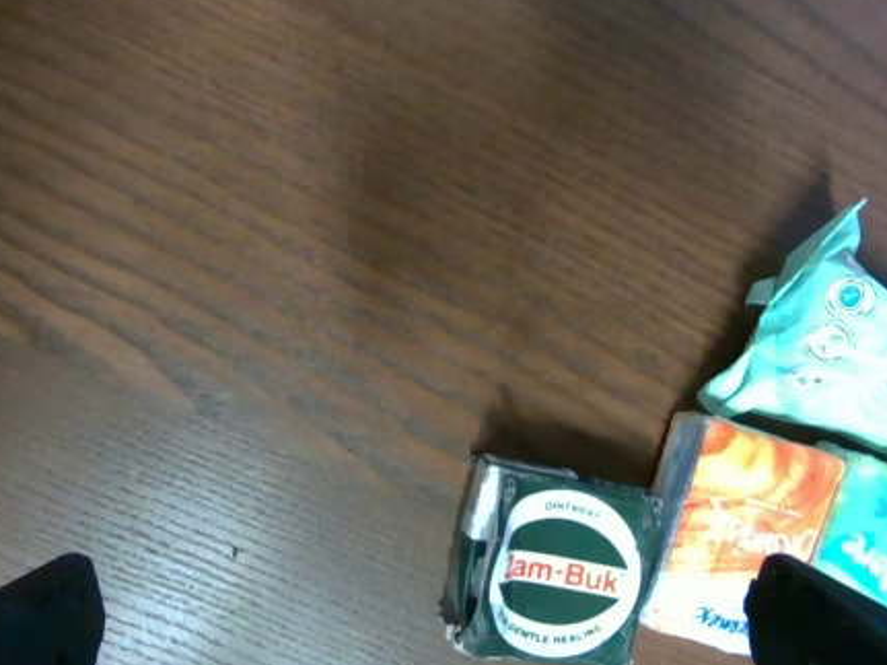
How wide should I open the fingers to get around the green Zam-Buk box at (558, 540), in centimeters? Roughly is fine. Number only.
6

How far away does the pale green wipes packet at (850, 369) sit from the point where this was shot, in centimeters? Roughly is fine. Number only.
21

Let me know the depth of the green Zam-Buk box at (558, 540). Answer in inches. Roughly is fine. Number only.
8

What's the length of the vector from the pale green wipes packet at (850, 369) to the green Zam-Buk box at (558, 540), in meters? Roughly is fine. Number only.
0.11

